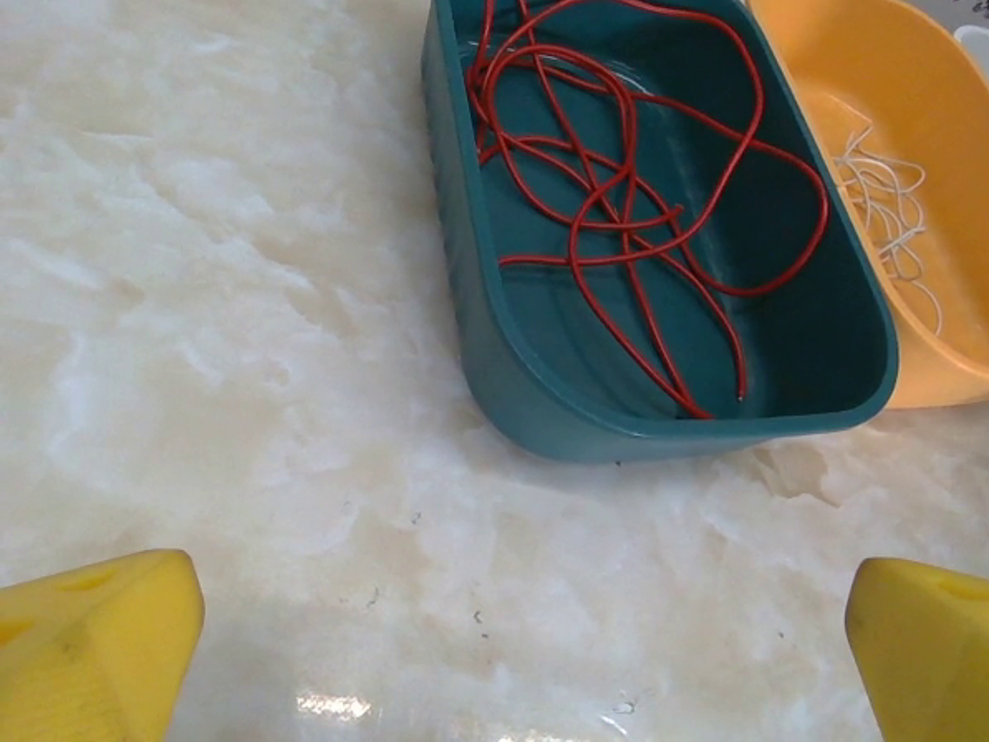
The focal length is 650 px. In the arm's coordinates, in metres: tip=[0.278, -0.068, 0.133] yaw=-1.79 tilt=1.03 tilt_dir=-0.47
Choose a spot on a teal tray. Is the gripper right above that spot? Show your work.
Teal tray: pixel (497, 361)
Going straight down, the gripper lands at: (364, 655)
Error right in the image: about 0.021 m
Error up in the image: about 0.077 m
Image right, in the arm's axes = (cos(yaw), sin(yaw)) = (cos(-1.79), sin(-1.79)) = (-0.217, -0.976)
Image up, in the arm's axes = (-sin(yaw), cos(yaw)) = (0.976, -0.217)
Move = error right * image right + error up * image up = 0.021 * (-0.217, -0.976) + 0.077 * (0.976, -0.217) = (0.071, -0.037) m
Goal = tip + move = (0.278, -0.068) + (0.071, -0.037) = (0.349, -0.105) m
Distance to move = sqrt(0.071^2 + (-0.037)^2) = 0.080 m
Lined up (within 0.02 m)? 0.080 >= 0.02, so no
